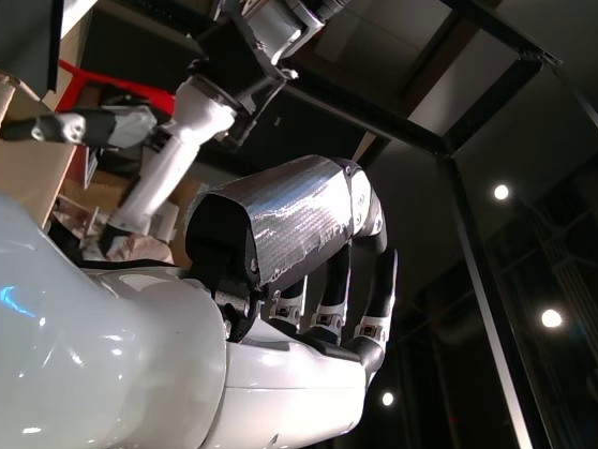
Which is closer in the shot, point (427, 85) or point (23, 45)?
point (23, 45)

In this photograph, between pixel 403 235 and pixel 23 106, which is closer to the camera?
pixel 23 106

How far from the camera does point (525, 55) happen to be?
0.775 metres

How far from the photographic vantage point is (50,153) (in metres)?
0.446

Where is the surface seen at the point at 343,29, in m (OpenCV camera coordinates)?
(0.305, -1.338, 2.850)

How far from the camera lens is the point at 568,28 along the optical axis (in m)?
2.463

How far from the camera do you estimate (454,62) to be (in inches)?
106.76

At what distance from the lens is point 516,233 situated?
3.782 metres

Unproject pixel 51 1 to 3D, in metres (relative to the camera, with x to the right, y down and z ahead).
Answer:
(-0.300, -0.271, 0.515)

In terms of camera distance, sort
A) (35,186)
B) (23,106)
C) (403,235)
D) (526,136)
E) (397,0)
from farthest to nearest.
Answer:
(403,235)
(526,136)
(397,0)
(35,186)
(23,106)

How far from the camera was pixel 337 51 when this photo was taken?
2.994 m

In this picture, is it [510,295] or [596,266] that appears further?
[510,295]

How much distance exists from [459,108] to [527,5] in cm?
80.0

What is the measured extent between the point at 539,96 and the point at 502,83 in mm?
2718

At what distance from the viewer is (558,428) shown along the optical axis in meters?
2.953

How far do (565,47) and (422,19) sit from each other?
91.3 centimetres

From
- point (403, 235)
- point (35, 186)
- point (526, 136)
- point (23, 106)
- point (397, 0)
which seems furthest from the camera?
point (403, 235)

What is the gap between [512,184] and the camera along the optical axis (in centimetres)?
371.0

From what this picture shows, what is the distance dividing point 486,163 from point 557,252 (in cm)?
93.0

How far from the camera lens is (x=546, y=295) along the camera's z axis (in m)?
3.334

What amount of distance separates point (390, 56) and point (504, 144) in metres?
1.247

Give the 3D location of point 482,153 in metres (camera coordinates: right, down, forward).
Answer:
(1.557, -0.599, 3.494)

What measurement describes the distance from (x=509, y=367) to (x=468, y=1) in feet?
1.990
